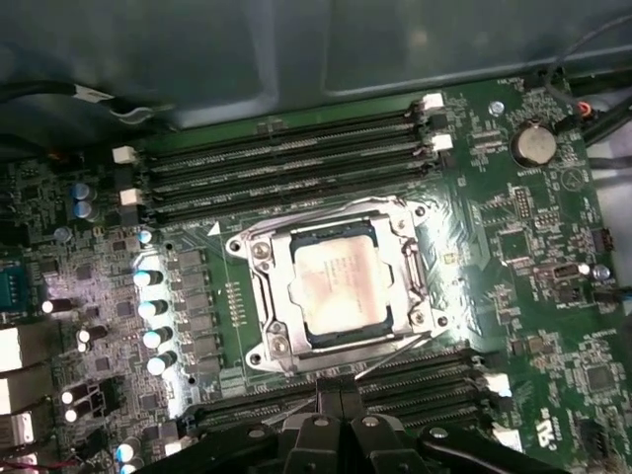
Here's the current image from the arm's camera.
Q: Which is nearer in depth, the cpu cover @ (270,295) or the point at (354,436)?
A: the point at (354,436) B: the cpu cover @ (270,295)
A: A
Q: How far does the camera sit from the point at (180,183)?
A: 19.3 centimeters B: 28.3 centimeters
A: A
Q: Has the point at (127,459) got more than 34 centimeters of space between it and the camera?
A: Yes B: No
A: B
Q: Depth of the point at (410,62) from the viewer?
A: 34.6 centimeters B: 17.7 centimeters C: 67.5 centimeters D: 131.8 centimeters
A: B
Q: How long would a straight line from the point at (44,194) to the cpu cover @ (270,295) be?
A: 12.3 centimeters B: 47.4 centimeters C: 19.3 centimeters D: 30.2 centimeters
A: A
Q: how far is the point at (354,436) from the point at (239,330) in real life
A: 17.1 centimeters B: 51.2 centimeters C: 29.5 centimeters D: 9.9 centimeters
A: D
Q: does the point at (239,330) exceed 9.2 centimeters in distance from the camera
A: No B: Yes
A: B
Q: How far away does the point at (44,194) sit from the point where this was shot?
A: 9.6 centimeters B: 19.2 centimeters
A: B
